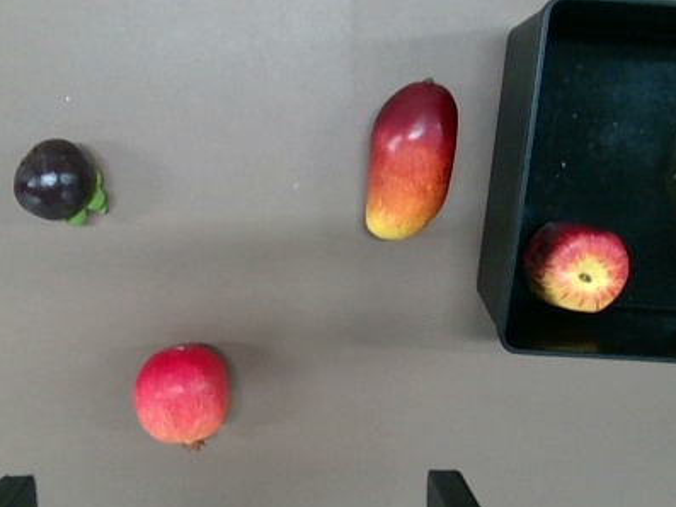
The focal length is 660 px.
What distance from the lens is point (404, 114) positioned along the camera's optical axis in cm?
47.8

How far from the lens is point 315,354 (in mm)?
569

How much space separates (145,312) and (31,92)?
0.20 meters

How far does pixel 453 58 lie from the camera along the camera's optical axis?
1.699ft

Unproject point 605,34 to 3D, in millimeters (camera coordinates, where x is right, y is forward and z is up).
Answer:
(204, 520, 168)

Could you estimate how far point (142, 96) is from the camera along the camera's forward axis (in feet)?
1.66

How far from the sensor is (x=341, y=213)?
0.54 meters

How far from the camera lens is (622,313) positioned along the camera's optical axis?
56.2 centimetres

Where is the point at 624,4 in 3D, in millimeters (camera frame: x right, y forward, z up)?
(179, 428, 158)

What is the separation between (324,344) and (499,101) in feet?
0.80

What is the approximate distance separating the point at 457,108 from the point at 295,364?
25.0cm

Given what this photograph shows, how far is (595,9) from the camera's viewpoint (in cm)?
45.0

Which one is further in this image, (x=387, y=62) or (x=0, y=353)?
(x=0, y=353)

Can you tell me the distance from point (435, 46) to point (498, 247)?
6.39 inches

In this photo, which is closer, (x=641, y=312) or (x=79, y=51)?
(x=79, y=51)

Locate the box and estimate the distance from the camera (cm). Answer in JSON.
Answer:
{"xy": [515, 199], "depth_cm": 44.9}

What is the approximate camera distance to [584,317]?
545 mm
